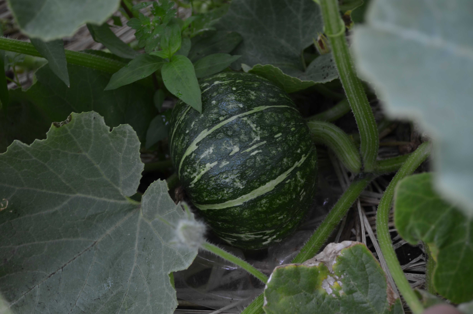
What's the distance to the large pumpkin leaf near (93, 98) from the camera position? Answer in a sentence.

The camera is 62.8 centimeters from the large pumpkin leaf near (93, 98).

Camera-to-green striped pumpkin range? Tell me briefly.

About 51.8 centimeters.

Give me the direct distance from the large pumpkin leaf near (93, 98) to the hairy vine stem near (332, 218). Tell me briefly.

approx 28.7 centimeters

Which is closest to the camera between the surface at (37, 28) and the surface at (52, 158)? Answer in a sentence.

It's the surface at (37, 28).

What depth does the camera see the hairy vine stem near (332, 218) at? Tell me briefly.

About 57.5 centimeters from the camera.

Of the surface at (257, 216) and the surface at (95, 104), which is a longer way from the camera? Answer in a sentence.

It would be the surface at (95, 104).

Give me the range from the camera to the green vine near (337, 143). Tell me briefly.

Estimated at 58.9 centimeters.

